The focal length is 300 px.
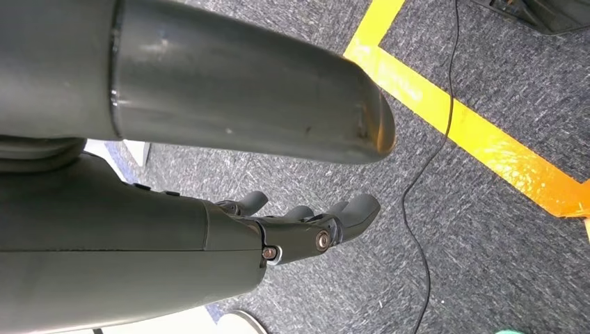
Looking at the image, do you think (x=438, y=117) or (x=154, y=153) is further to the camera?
(x=154, y=153)

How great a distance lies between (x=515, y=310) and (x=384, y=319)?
25.0 cm

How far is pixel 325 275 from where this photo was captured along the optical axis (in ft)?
2.40

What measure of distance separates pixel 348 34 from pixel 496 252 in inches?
19.25

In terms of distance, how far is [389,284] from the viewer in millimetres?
636

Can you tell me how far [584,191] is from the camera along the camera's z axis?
1.402 feet

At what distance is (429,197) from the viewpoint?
0.56 metres

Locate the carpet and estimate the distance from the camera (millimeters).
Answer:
[487,243], 512 millimeters

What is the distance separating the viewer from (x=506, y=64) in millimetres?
457

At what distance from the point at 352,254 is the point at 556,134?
0.43 m

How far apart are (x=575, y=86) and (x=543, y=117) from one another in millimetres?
51

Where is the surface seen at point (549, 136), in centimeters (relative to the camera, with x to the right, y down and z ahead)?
(38.1, -5.1, 44.1)

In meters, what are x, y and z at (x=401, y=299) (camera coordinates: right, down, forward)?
(0.224, 0.269, 0.623)

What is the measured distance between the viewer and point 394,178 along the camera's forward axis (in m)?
0.59

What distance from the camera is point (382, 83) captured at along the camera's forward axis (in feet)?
1.90

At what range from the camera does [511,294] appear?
50.2cm

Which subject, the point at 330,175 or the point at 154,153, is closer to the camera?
the point at 330,175
